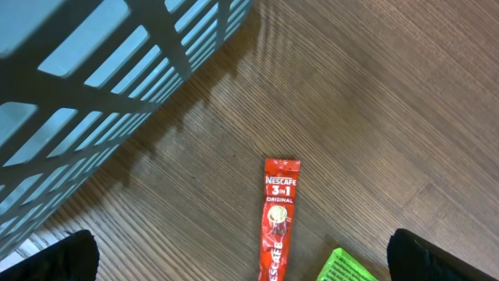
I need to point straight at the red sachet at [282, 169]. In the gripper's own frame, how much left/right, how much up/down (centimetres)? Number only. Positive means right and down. [3.7, 7.7]
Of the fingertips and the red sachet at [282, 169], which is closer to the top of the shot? the red sachet at [282, 169]
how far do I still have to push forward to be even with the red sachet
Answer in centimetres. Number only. 17.4
